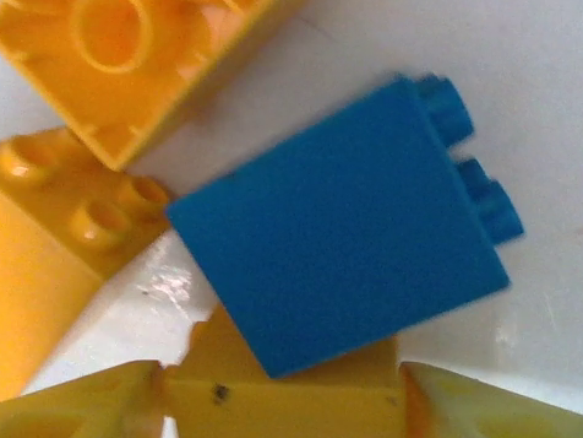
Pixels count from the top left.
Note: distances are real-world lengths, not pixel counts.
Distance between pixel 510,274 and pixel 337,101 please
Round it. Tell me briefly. Somewhere around 5 cm.
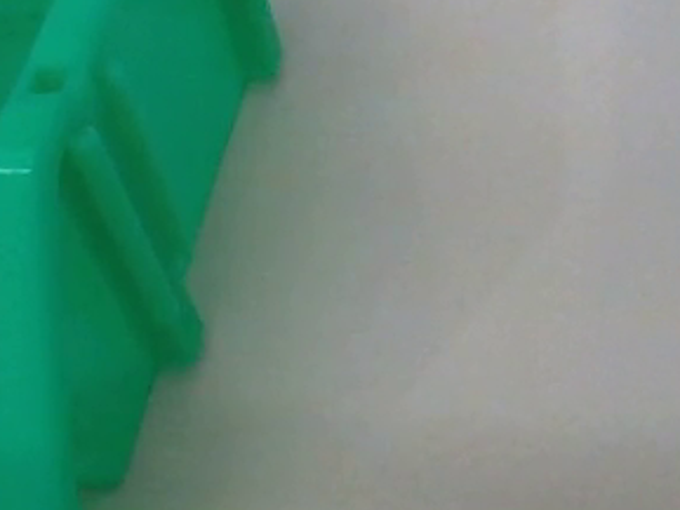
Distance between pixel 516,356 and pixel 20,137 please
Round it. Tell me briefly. Somewhere around 10 cm.
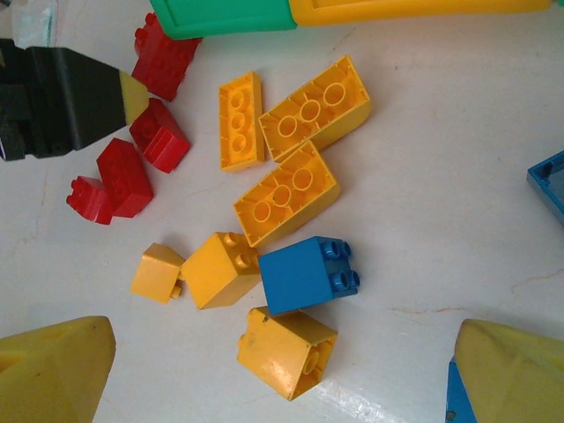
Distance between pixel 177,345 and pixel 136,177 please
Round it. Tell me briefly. Somewhere around 14 cm.
